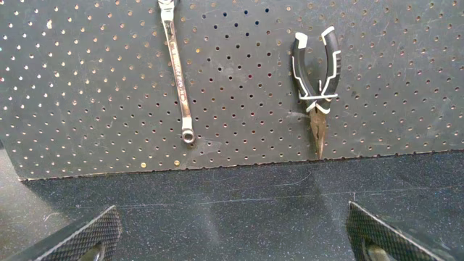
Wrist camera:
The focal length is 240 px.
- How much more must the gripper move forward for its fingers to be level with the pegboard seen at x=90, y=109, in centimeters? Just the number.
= 22.7
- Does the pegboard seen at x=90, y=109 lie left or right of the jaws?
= left
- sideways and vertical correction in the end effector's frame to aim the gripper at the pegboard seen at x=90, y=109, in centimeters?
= left: 20.9; down: 4.7
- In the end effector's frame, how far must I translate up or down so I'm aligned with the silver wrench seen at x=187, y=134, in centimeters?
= down: 7.7
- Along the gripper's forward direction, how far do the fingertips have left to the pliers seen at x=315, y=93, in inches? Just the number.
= 9.2
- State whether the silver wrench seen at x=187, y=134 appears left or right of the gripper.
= left
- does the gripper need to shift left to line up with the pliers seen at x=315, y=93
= No
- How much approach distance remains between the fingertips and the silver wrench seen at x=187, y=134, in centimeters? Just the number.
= 21.7
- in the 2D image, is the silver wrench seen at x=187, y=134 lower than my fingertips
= No
